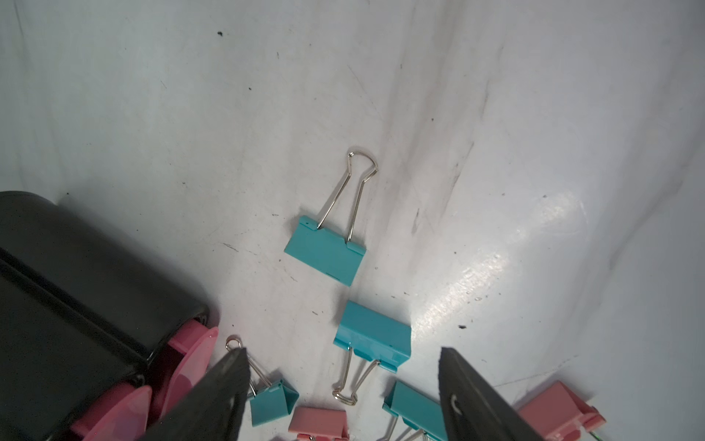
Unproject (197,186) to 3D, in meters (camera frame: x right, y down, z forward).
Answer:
(-0.113, -0.024, 0.191)

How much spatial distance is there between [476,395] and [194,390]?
8.2 cm

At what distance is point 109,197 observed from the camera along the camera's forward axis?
0.219 m

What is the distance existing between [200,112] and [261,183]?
6.2 centimetres

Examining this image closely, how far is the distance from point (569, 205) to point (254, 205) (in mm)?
192

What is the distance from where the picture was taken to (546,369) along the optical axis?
0.159 metres

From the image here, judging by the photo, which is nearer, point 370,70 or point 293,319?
point 370,70

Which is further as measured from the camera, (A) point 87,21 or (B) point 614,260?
(A) point 87,21

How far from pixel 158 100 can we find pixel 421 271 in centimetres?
21.7

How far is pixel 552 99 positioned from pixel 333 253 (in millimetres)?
139

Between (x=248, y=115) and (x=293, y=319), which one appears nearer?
(x=248, y=115)

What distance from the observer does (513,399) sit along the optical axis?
171 mm

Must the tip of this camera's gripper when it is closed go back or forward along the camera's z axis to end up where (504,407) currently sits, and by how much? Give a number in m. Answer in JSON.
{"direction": "back", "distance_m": 0.029}

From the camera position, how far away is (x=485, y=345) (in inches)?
6.53

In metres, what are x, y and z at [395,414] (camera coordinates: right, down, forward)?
(0.041, 0.142, 0.194)

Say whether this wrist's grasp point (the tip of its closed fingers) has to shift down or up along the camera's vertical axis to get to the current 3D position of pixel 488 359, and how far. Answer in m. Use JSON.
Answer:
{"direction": "down", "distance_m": 0.038}

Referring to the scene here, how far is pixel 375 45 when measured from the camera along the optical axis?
5.22 inches

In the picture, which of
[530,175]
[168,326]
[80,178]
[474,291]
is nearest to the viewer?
[530,175]

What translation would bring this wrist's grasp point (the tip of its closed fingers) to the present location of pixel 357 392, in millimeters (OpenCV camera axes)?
(11, 85, 114)

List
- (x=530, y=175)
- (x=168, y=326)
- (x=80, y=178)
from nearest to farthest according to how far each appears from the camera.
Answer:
(x=530, y=175) → (x=168, y=326) → (x=80, y=178)

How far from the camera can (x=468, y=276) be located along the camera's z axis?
6.12 inches

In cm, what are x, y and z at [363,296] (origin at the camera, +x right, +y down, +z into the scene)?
(1.5, 5.2, 18.0)

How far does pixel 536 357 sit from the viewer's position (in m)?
0.159

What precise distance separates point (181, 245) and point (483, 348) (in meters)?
0.247

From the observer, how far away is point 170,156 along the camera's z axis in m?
0.189

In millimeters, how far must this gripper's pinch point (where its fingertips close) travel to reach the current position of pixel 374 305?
88

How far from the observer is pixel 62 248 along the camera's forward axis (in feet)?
0.626
